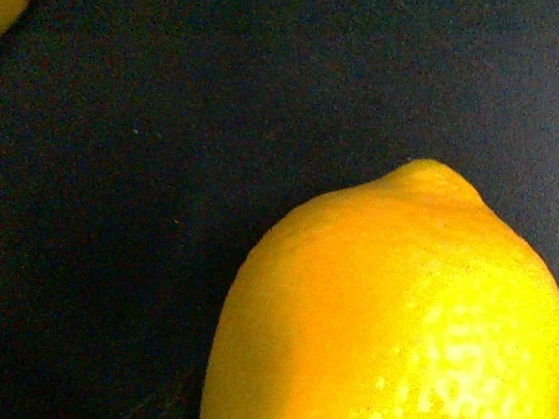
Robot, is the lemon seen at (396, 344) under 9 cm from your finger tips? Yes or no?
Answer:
Yes
